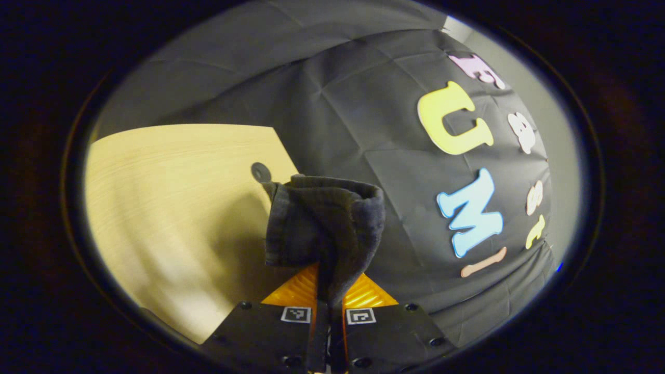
Q1. From where the camera is, is the spot at pixel (222, 175) the more distant one compared to the spot at pixel (296, 114)?
A1. no

Q2. Who's closer to the camera, the spot at pixel (424, 249) or the spot at pixel (253, 184)?
A2. the spot at pixel (253, 184)

Q3. Range to the spot at pixel (403, 113)?
A3. 62.0 centimetres

Q4. What's the depth to the spot at pixel (258, 221)?
A4. 32.0 centimetres

Q5. Where along the depth axis is the spot at pixel (437, 96), counting from the camera?
A5. 54.1 centimetres

Q6. need distance the spot at pixel (296, 114) to the spot at pixel (258, 221)
A6. 68.8 centimetres

Q7. Q: distance between the spot at pixel (403, 113) and the spot at pixel (253, 184)?
A7. 67.9 centimetres

